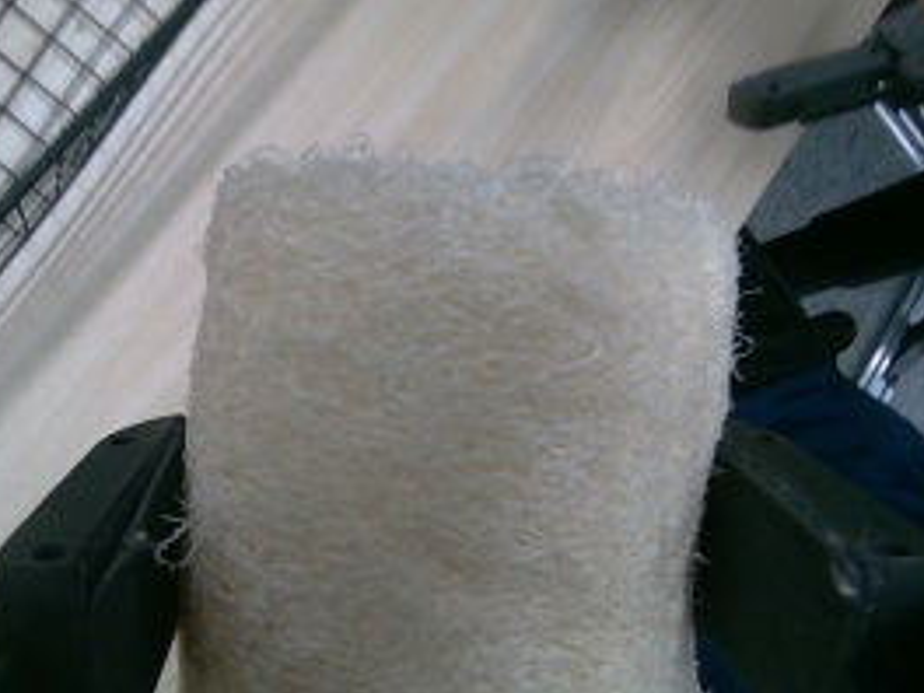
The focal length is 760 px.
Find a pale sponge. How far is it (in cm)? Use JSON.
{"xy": [456, 505], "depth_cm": 7.2}
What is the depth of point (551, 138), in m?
0.287
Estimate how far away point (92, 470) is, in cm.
8.3
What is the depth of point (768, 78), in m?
0.227
